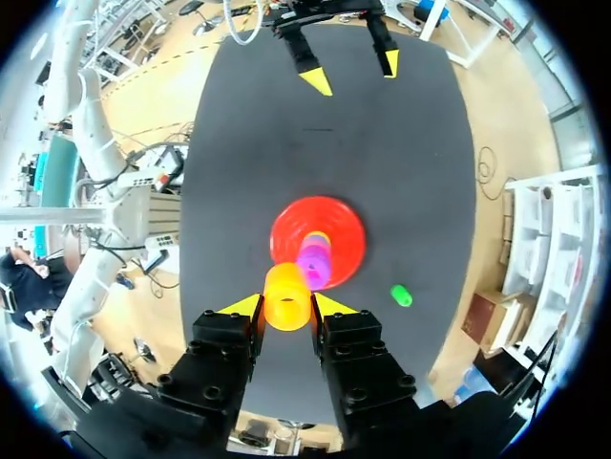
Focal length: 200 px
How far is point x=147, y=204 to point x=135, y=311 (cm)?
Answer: 173.3 cm
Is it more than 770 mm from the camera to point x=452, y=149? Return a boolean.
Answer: false
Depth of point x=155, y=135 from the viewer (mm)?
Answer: 1258 mm
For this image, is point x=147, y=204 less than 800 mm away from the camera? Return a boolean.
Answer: true
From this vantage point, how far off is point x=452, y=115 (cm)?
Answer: 30.2 cm
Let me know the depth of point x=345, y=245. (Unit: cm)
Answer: 34.5 cm
